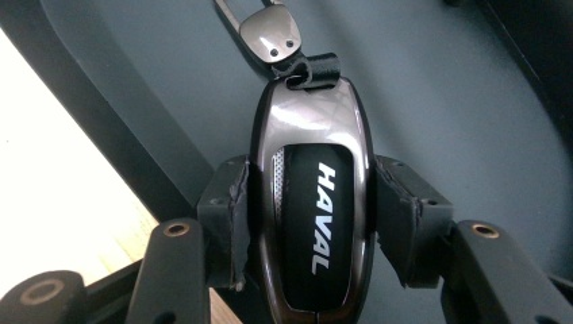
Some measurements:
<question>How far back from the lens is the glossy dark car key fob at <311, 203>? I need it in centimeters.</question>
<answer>8.4 cm.</answer>
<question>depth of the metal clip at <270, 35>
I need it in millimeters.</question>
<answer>101 mm.</answer>
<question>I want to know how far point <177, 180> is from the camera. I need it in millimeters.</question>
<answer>123 mm.</answer>
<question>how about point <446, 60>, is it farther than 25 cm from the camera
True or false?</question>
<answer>False.</answer>
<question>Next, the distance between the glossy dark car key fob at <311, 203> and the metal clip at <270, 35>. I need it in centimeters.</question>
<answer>5.9 cm.</answer>
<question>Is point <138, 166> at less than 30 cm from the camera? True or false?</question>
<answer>True.</answer>
